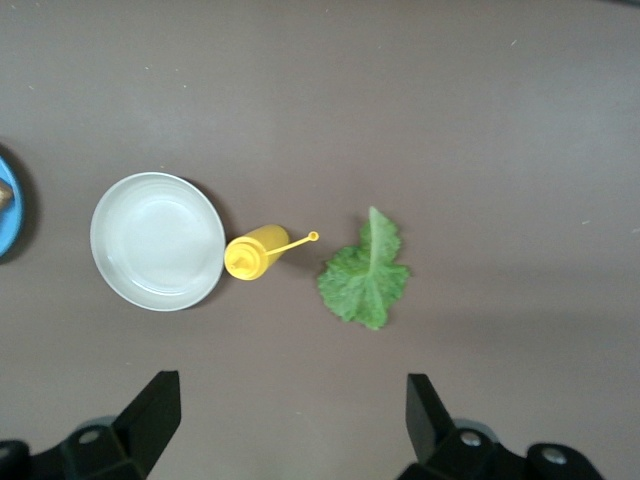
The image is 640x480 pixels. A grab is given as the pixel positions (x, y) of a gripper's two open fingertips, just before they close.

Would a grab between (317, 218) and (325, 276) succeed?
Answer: No

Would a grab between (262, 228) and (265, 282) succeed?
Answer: Yes

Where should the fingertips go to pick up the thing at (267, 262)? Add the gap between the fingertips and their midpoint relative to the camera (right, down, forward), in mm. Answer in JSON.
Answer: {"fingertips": [[233, 225], [280, 274]], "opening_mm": 75, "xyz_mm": [-72, 9, 426]}

